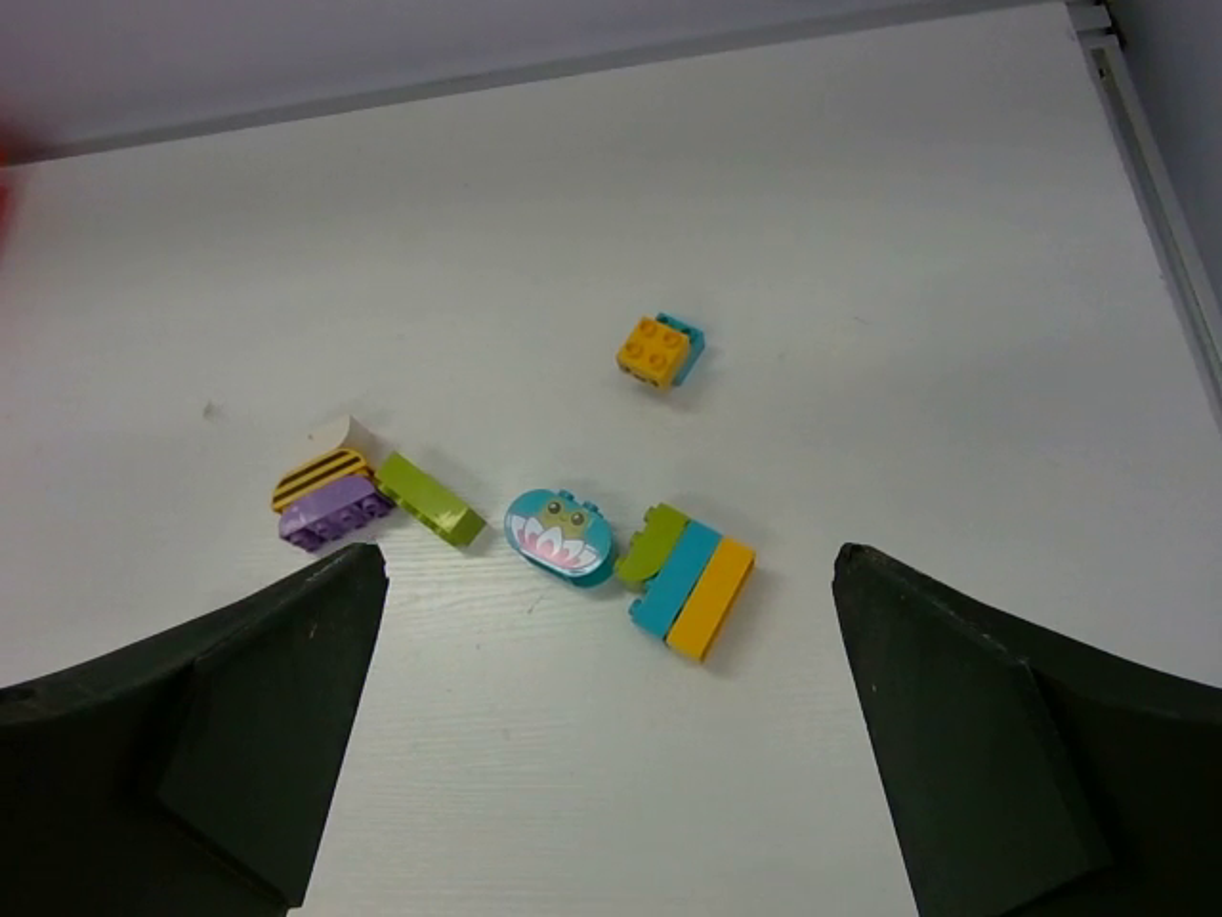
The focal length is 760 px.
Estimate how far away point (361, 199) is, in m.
0.561
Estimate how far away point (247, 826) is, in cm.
9.8
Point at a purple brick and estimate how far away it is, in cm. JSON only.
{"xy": [346, 505], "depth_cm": 43.6}
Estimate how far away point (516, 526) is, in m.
0.415
